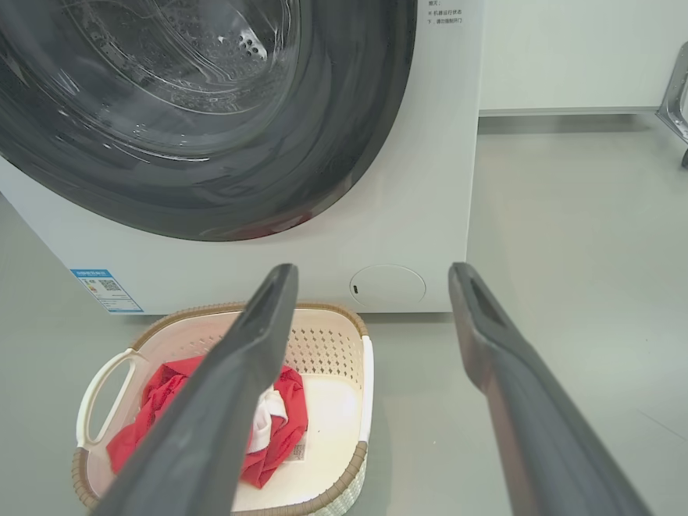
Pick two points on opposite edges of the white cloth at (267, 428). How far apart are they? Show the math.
Actual span ≈ 6.6 cm
Endpoints: (262, 449), (277, 391)
Span in the image = √((277 − 262)² + (449 − 391)²) = 60 px
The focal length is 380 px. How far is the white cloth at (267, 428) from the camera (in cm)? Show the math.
Depth = focal length × actual span ÷ span in the image = 380 × 6.6 ÷ 60 = 41.8 cm
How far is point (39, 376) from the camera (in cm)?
61.3
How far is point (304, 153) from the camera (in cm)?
40.1
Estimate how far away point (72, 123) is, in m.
0.410
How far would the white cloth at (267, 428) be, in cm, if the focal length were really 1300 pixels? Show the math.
Depth = focal length × actual span ÷ span in the image = 1300 × 6.6 ÷ 60 = 143.0 cm
